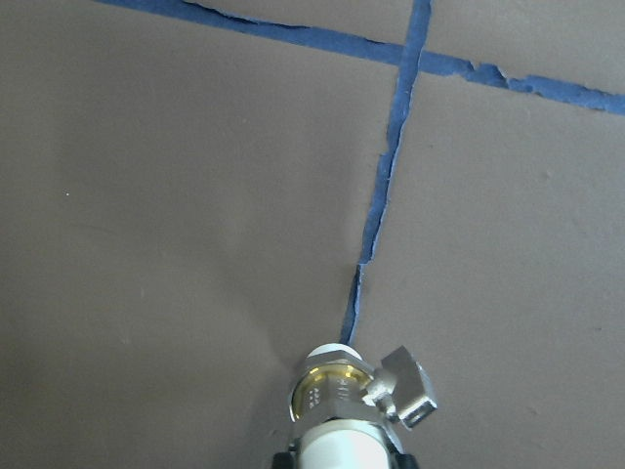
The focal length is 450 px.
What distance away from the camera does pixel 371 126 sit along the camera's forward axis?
228 millimetres

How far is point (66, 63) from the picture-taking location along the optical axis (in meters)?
0.22

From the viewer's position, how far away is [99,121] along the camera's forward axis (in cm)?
22.7

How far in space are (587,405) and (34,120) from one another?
1.072 ft

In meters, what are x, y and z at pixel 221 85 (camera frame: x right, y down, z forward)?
(-0.046, -0.075, 0.226)

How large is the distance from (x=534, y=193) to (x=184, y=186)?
17.9 centimetres

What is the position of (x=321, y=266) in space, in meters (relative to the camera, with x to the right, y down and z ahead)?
(0.005, 0.015, 0.237)

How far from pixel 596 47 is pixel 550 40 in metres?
0.02

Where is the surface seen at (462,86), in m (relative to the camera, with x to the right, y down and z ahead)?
(0.074, -0.075, 0.226)

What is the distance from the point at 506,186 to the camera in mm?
232

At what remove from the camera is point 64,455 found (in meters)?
0.25

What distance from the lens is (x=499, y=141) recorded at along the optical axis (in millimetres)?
229

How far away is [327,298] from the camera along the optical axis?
23.9 centimetres

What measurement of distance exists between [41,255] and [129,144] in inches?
2.94

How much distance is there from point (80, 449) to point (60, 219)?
0.416 ft

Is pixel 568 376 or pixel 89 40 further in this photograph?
pixel 568 376

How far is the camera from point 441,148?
0.754 feet

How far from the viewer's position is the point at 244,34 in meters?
0.22

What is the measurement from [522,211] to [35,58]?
0.26 meters
